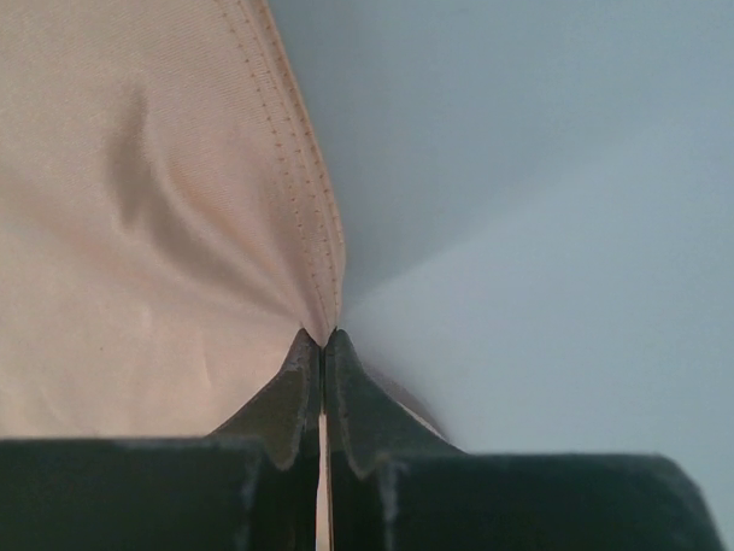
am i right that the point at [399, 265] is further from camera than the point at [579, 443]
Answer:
no
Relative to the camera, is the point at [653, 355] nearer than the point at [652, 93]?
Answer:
no
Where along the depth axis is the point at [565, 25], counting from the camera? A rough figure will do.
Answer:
~13 centimeters
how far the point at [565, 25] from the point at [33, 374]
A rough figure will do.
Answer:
~19 centimeters
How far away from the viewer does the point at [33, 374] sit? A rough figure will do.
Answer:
~17 centimeters
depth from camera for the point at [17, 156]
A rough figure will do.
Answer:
~13 centimeters
